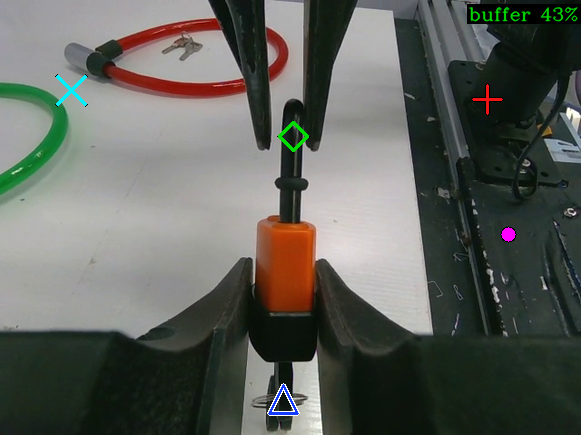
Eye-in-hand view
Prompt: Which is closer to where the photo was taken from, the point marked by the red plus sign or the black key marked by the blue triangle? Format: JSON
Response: {"answer": "black key marked by the blue triangle"}

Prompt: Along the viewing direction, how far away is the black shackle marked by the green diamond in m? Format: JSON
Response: {"answer_m": 0.112}

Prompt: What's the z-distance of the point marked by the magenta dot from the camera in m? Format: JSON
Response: {"answer_m": 0.274}

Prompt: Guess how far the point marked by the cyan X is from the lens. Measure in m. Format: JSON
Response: {"answer_m": 0.375}

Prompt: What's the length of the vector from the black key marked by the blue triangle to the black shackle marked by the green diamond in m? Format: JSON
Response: {"answer_m": 0.089}

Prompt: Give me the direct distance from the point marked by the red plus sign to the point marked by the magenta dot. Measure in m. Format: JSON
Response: {"answer_m": 0.143}

